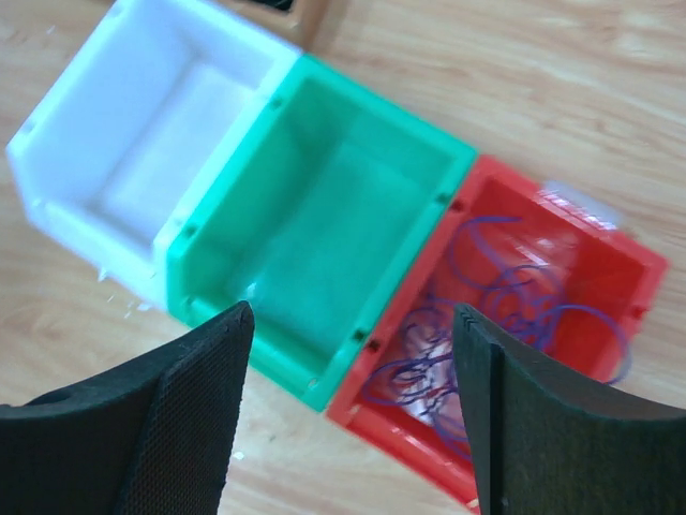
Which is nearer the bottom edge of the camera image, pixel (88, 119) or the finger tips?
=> The finger tips
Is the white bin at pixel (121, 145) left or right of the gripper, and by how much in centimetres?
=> Left 18.0 cm
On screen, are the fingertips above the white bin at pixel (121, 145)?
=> No
